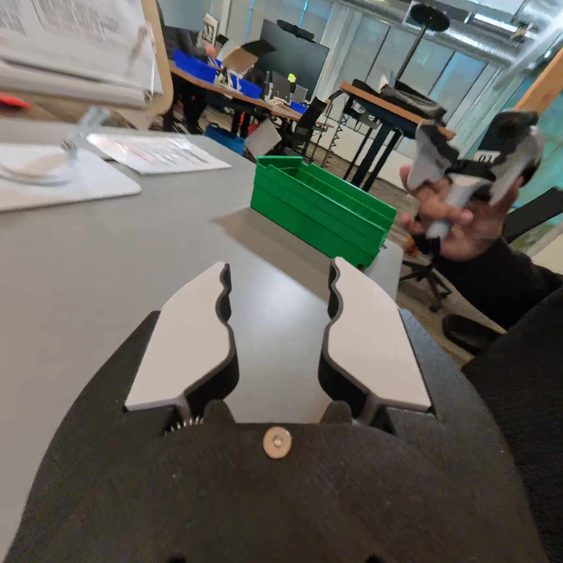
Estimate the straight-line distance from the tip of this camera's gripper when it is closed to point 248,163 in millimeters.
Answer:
738

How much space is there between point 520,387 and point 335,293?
0.265 metres

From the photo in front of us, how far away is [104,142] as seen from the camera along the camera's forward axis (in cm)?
49.8

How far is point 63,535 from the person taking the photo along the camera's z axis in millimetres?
39

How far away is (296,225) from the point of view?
0.485 metres

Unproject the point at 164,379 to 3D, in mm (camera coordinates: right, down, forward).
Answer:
(-33, 28, 67)

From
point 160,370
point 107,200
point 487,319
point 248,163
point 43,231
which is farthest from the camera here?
point 487,319

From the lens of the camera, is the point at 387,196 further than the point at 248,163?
Yes

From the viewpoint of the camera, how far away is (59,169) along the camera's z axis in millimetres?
353

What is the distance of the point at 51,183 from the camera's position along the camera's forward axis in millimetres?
331

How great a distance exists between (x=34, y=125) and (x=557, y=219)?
4.884 metres

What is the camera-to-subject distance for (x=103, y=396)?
6.3cm

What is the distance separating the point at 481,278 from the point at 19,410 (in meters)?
0.503

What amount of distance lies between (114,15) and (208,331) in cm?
42.3

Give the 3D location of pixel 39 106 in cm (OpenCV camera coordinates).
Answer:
(-221.2, -159.5, 215.8)

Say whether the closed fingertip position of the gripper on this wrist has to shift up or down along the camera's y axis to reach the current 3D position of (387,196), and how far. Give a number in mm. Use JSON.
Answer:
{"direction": "up", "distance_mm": 1660}

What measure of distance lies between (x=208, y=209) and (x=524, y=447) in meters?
0.512

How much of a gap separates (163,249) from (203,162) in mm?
406

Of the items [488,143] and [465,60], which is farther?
[465,60]

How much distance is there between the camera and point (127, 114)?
2140mm

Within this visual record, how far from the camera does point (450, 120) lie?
16.056 feet

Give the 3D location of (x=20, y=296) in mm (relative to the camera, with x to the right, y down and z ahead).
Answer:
(-233, 13, 211)

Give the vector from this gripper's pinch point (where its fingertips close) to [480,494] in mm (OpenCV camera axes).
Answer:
(39, 51, -99)

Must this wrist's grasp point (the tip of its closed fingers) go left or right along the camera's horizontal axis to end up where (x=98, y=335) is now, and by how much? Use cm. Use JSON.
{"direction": "left", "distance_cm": 16.2}

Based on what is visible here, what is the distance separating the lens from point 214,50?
106.62 inches

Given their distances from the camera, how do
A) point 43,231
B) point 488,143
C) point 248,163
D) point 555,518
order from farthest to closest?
point 248,163 > point 488,143 > point 43,231 > point 555,518

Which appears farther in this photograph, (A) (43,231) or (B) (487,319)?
(B) (487,319)
